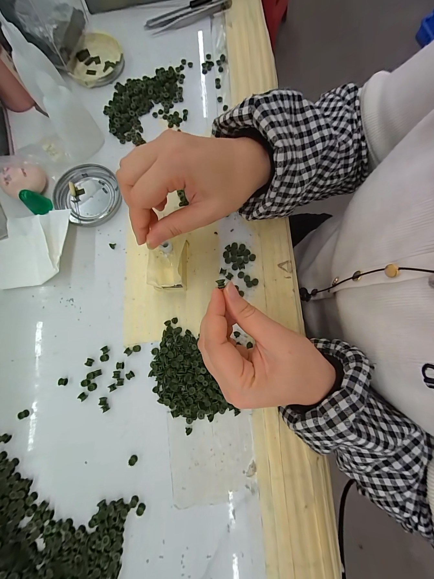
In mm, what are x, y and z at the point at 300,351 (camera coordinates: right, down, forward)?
(63, 47, 173)

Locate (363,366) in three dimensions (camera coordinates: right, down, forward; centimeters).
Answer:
(11.3, 6.0, 17.6)

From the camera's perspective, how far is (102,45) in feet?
1.059

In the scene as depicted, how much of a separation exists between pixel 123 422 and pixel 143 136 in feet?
1.128

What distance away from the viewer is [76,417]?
0.239m

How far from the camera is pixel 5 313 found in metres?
0.258

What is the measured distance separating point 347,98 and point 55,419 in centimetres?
47.1

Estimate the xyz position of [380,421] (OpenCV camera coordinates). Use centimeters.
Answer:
(13.1, 10.6, 18.3)

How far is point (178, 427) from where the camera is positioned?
0.237 m

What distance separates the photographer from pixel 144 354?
25.0cm

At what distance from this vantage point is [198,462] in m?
0.232

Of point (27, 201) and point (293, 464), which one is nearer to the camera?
point (293, 464)

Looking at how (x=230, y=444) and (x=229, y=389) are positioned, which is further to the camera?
(x=230, y=444)

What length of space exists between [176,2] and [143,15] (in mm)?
53

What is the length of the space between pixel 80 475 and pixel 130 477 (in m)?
0.050

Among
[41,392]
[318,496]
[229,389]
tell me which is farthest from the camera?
[41,392]

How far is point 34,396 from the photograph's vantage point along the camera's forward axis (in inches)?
9.55

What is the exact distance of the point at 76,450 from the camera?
0.234 m

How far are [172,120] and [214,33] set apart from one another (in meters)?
0.156

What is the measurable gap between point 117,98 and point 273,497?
1.657ft

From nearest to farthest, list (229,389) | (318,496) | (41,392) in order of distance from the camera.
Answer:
(229,389), (318,496), (41,392)

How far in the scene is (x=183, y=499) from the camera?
0.227m

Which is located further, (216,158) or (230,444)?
(230,444)
